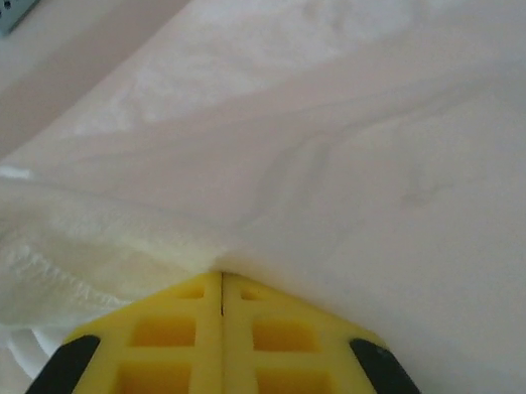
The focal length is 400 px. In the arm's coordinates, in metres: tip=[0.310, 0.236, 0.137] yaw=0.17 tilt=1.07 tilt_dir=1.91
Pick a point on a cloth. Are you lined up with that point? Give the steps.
Cloth: pixel (324, 134)
Going straight down, the gripper lands at: (296, 353)
Error right in the image ~ 0.030 m
Error up in the image ~ 0.124 m
Image right, in the arm's axes = (cos(yaw), sin(yaw)) = (cos(0.17), sin(0.17)) = (0.986, 0.169)
Image up, in the arm's axes = (-sin(yaw), cos(yaw)) = (-0.169, 0.986)
Move = error right * image right + error up * image up = 0.030 * (0.986, 0.169) + 0.124 * (-0.169, 0.986) = (0.009, 0.127) m
Goal = tip + move = (0.310, 0.236) + (0.009, 0.127) = (0.319, 0.363) m
Length of the move = sqrt(0.009**2 + 0.127**2) = 0.127 m
Lined up (within 0.02 m)? 0.127 >= 0.02, so no
